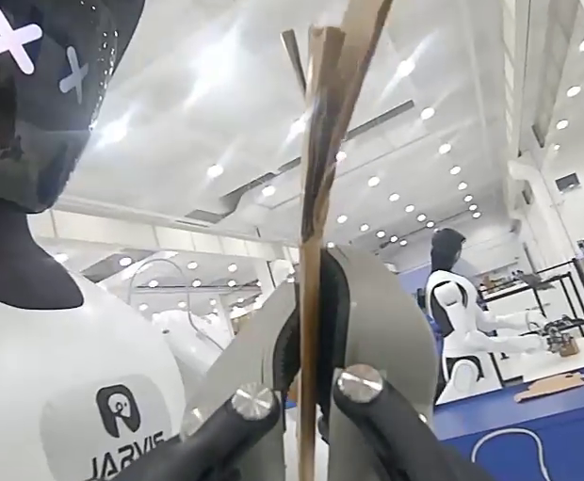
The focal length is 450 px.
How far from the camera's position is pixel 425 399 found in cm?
9.3

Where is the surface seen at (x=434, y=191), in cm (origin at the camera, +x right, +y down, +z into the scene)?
(207.2, -70.3, 656.1)

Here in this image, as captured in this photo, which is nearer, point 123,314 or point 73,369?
point 73,369

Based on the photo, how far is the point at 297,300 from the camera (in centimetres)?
11.4

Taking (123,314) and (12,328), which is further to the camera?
(123,314)

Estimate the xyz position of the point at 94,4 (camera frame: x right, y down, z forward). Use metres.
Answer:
(-0.136, -0.165, 0.318)

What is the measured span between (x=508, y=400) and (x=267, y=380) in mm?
1587

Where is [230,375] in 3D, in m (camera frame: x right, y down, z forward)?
(-0.013, 0.028, 0.094)

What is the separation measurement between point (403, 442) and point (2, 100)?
0.317 metres

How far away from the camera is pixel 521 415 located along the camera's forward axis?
121.3cm

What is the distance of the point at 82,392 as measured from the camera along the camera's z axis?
252mm

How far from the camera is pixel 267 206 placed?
6326 millimetres

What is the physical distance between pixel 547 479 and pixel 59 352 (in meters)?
1.256

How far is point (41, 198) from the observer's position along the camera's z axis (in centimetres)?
33.1

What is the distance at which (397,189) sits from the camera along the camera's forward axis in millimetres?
6595

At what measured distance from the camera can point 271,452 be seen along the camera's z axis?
0.268 ft

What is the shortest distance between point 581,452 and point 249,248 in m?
5.564

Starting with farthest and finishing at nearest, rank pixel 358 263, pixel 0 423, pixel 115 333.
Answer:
pixel 115 333 > pixel 0 423 > pixel 358 263

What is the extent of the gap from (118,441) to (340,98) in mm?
241

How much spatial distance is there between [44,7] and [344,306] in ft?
0.984

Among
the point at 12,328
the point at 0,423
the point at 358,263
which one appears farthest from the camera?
the point at 12,328

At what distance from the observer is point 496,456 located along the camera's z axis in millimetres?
1153
